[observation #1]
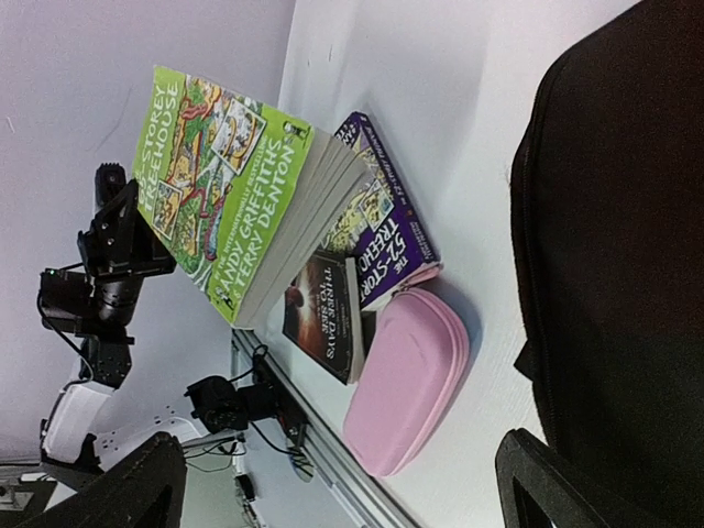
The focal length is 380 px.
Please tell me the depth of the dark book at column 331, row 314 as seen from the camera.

445 mm

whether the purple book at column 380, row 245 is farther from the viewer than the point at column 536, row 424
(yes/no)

yes

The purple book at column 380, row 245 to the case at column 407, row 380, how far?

134 mm

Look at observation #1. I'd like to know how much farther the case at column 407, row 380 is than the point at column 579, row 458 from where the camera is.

152 mm

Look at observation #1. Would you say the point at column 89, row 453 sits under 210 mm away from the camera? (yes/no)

no

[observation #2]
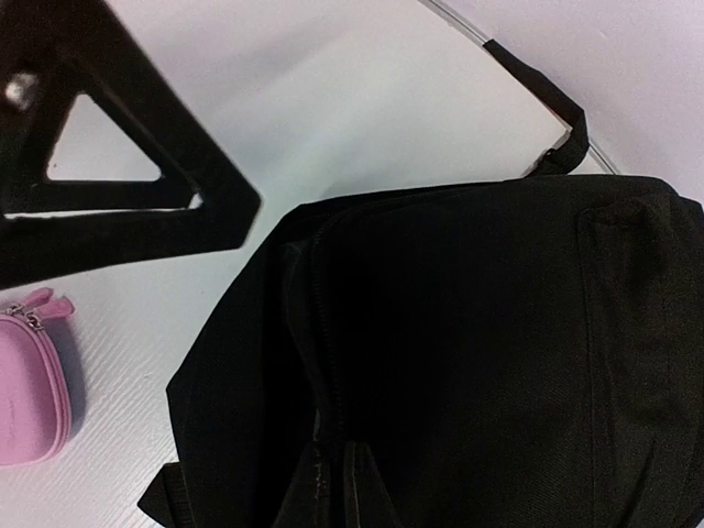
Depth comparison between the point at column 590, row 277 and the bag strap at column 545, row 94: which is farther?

the bag strap at column 545, row 94

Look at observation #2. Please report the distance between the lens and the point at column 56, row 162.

225 mm

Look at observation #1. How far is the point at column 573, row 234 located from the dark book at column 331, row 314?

317 mm

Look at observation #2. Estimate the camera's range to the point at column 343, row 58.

296 mm

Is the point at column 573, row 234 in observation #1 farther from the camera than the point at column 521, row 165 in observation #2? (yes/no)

no

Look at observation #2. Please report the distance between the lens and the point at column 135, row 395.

208 mm

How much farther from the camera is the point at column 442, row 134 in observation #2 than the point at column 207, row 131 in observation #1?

58 mm

